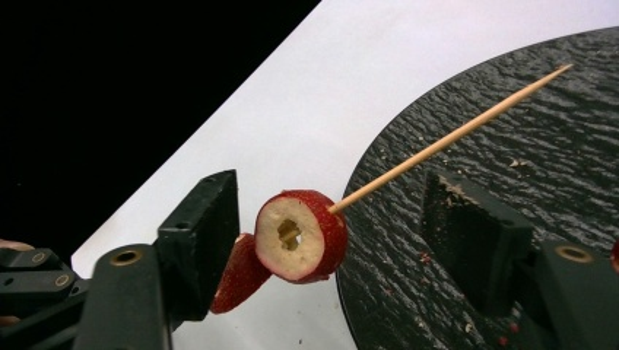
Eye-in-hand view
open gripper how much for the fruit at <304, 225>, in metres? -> 0.027
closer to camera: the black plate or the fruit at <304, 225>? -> fruit
